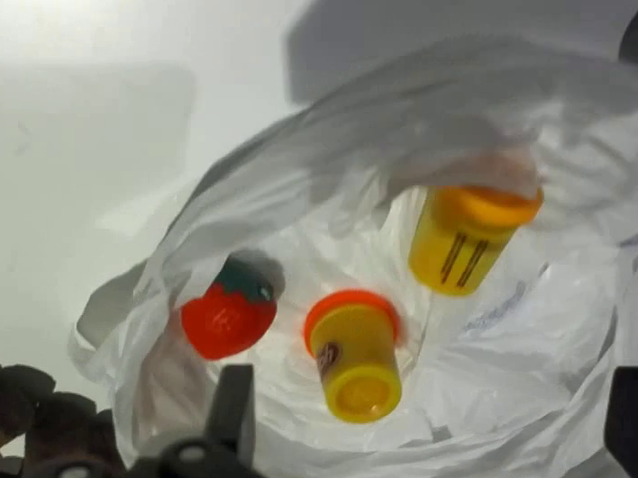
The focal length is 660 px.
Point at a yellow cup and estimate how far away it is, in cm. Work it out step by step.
Pixel: (352, 319)
Edges: (350, 290), (354, 422)
Apparent size = √((354 - 350)² + (422 - 290)²) = 132 px
Actual size ≈ 6.9 cm
Distance = focal length × actual size / apparent size = 660 × 6.9 / 132 = 34.5 cm
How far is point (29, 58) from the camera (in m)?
0.271
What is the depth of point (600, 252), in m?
0.344
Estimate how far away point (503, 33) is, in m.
0.284
